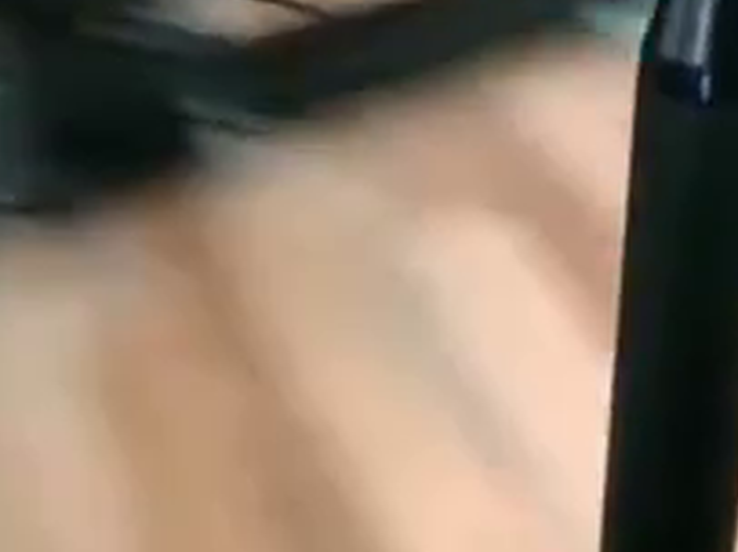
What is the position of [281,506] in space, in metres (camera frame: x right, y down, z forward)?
(-0.027, 0.074, 0.379)

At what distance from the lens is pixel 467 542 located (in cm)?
35.2

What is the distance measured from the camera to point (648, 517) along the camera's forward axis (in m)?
0.078

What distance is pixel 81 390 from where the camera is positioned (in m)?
0.446

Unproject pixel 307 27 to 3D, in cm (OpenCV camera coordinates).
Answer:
(-2.8, -11.9, 60.3)

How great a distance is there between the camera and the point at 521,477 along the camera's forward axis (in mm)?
369

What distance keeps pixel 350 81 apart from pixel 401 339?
171mm

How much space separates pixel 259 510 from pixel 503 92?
0.856ft

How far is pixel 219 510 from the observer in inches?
15.06

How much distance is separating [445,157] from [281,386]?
0.150 meters

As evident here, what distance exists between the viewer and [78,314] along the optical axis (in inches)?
19.05

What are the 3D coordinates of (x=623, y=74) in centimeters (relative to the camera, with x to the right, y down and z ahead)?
(11.9, -9.3, 55.6)

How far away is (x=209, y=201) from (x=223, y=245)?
3.7cm

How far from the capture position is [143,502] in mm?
392

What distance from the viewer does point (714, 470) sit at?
0.076m

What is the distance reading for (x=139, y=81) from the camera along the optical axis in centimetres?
54.1

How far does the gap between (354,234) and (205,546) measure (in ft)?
0.540
